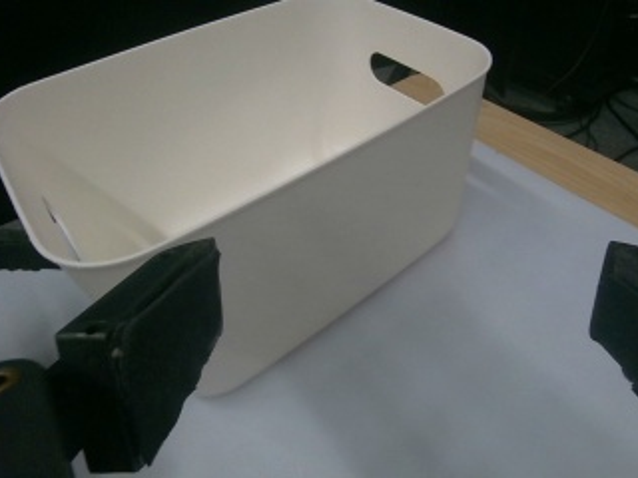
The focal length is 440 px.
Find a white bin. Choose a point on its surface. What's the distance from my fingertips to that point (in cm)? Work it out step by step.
Where the fingertips would meet: pixel (396, 263), depth: about 11.2 cm
White bin: pixel (232, 134), depth: about 36.4 cm
Ahead = object depth - fingertip depth = 36.4 - 11.2 = 25.2 cm
Right of the fingertips: about -11.8 cm
Down from the fingertips: about -9.4 cm
Total distance = sqrt(ahead^2 + right^2 + down^2) = sqrt(25.2^2 + (-11.8)^2 + (-9.4)^2) = 29.4 cm
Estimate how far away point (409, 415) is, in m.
0.262
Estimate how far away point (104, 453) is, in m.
0.062
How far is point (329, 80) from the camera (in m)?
0.385
